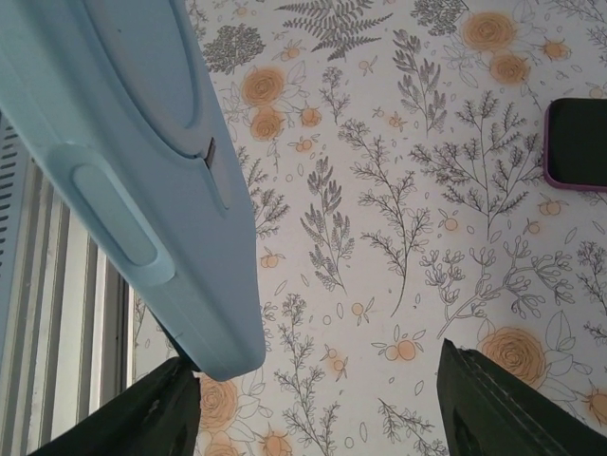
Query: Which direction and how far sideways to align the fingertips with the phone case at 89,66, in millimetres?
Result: left 32
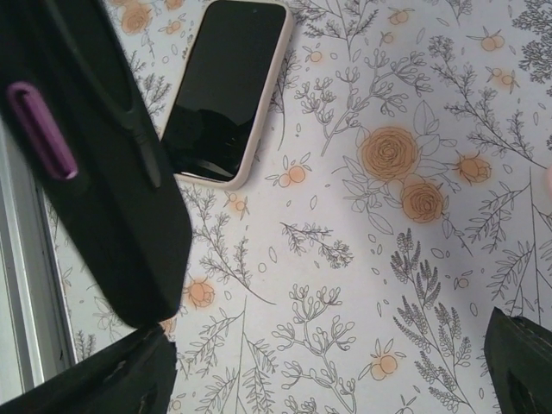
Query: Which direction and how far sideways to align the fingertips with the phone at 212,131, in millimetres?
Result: left 92
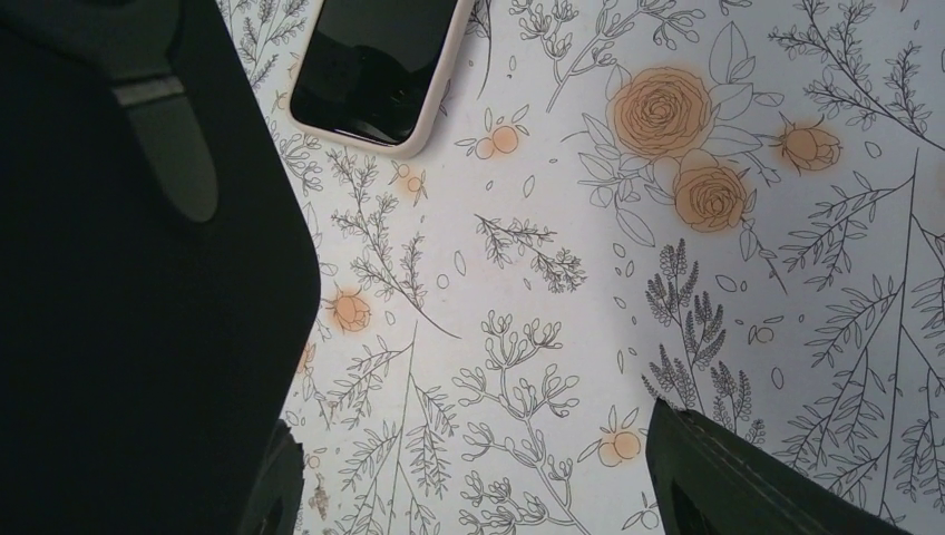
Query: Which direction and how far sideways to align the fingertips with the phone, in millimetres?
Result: left 51
